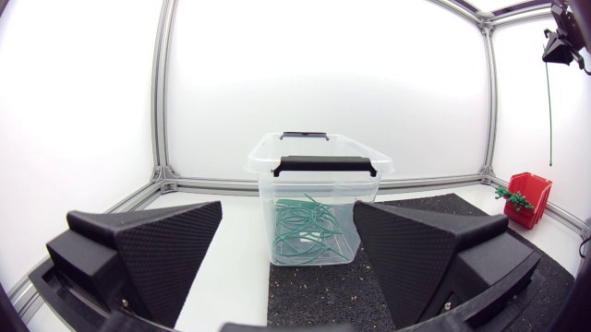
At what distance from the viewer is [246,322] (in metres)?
0.187

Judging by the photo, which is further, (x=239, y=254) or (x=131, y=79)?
(x=131, y=79)

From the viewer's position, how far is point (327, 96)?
59.9 cm

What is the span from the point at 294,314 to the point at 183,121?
0.597 metres

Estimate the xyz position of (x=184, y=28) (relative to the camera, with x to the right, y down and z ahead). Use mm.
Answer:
(-335, -400, 539)

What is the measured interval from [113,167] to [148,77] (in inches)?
11.48

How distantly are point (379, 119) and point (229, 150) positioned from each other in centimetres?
47.8

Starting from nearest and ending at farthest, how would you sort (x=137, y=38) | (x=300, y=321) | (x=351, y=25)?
(x=300, y=321) → (x=137, y=38) → (x=351, y=25)

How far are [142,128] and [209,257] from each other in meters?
0.429

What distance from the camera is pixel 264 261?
1.039 feet

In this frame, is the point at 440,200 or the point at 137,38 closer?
the point at 137,38

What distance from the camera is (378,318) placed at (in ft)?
0.580

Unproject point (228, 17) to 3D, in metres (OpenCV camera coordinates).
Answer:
(-0.182, -0.414, 0.541)

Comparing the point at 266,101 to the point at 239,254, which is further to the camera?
the point at 266,101

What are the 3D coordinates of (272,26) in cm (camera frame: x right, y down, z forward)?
(-4.2, -37.6, 55.3)

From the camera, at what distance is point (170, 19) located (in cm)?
50.6

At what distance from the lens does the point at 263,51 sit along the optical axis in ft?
1.861

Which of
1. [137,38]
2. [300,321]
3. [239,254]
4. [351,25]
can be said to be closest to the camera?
[300,321]

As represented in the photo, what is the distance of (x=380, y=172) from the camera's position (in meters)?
0.234

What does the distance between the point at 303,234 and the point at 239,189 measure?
366 millimetres

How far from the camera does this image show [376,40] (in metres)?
0.567

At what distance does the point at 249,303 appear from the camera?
0.220 m

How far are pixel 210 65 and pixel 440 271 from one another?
2.178ft
